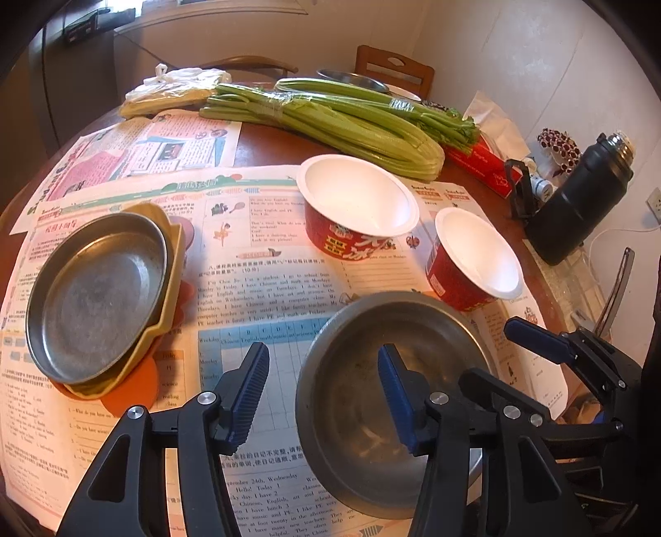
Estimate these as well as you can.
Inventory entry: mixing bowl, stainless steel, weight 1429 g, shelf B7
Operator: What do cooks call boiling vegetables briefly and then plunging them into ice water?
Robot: Blanching
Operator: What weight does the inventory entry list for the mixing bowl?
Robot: 1429 g
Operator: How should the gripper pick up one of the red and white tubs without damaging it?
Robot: Grip it gently, since squeezing too hard could crush its thin sides.
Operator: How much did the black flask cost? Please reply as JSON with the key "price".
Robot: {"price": "can't tell from the photo"}
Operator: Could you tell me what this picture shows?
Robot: A black two-fingered gripper is over a table spread with printed paper, with metal dishes, red and white tubs, leafy green stalks and a black flask on it.
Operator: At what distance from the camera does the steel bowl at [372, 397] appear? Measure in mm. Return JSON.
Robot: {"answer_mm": 163}
